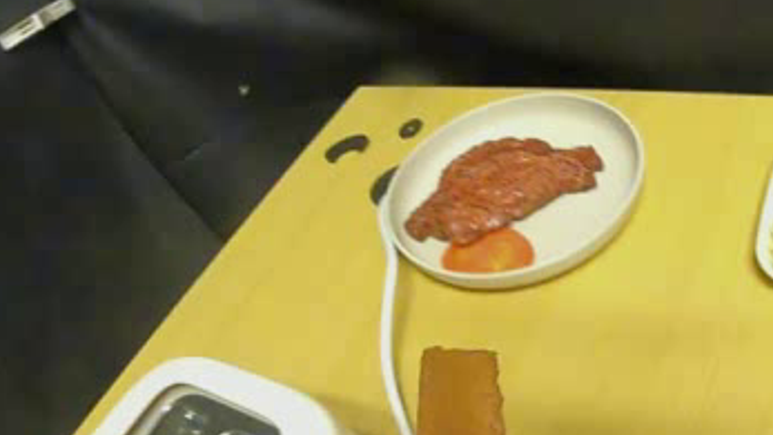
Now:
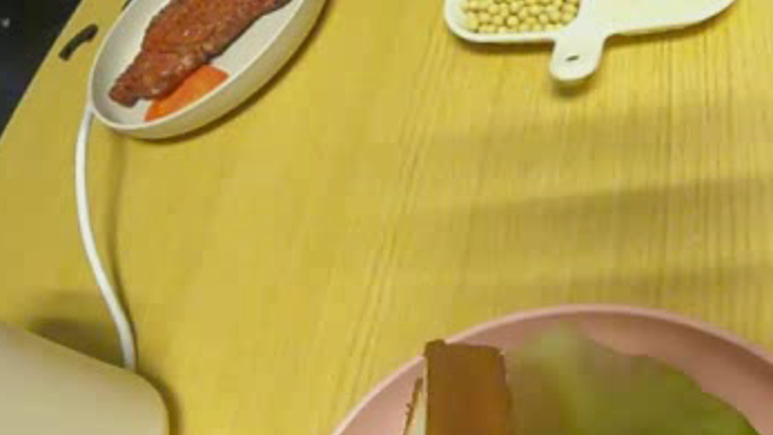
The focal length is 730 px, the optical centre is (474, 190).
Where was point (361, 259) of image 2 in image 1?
out of view
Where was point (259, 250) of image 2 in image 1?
[566, 416]
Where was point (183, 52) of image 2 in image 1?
[493, 211]
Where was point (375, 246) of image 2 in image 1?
out of view
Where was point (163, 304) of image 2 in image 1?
out of view
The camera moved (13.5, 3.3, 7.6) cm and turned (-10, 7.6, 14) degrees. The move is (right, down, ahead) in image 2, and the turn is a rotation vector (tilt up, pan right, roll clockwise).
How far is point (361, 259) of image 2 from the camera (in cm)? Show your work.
Match in image 1: out of view, so can't triangulate
Depth by eye ~ 33.3 cm
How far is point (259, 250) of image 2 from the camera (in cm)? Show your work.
Match in image 1: (566, 416)
Lens distortion: too large to triangulate
Depth by eye ~ 36.0 cm
